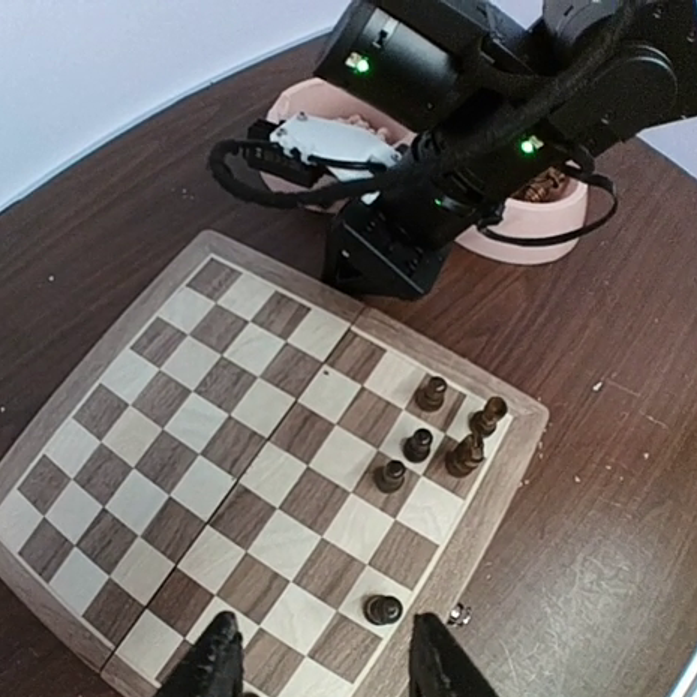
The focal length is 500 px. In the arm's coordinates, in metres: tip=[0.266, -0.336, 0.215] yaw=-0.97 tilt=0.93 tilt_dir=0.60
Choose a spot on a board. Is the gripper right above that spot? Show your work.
Board: at (191, 480)
Where the gripper would land: (328, 633)
Gap right in the picture ≈ -0.082 m
Gap up in the picture ≈ 0.085 m
Picture right, in the arm's axes = (cos(yaw), sin(yaw)) = (cos(-0.97), sin(-0.97)) = (0.565, -0.825)
Picture up, in the arm's axes = (-sin(yaw), cos(yaw)) = (0.825, 0.565)
Move = gap right × picture right + gap up × picture up = -0.082 × (0.565, -0.825) + 0.085 × (0.825, 0.565) = (0.024, 0.116) m
Target = tip + move = (0.266, -0.336) + (0.024, 0.116) = (0.290, -0.220) m
Length of the move = √(0.024² + 0.116²) = 0.118 m
Lined up (within 0.02 m)? 0.118 ≥ 0.02, so no
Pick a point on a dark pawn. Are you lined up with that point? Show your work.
Dark pawn: at (384, 610)
Where the gripper would land: (328, 633)
Gap right in the picture ≈ 0.029 m
Gap up in the picture ≈ 0.012 m
Picture right, in the arm's axes = (cos(yaw), sin(yaw)) = (cos(-0.97), sin(-0.97)) = (0.565, -0.825)
Picture up, in the arm's axes = (-sin(yaw), cos(yaw)) = (0.825, 0.565)
Move = gap right × picture right + gap up × picture up = 0.029 × (0.565, -0.825) + 0.012 × (0.825, 0.565) = (0.026, -0.017) m
Target = tip + move = (0.266, -0.336) + (0.026, -0.017) = (0.292, -0.353) m
Length of the move = √(0.026² + (-0.017)²) = 0.031 m
Lined up (within 0.02 m)? 0.031 ≥ 0.02, so no
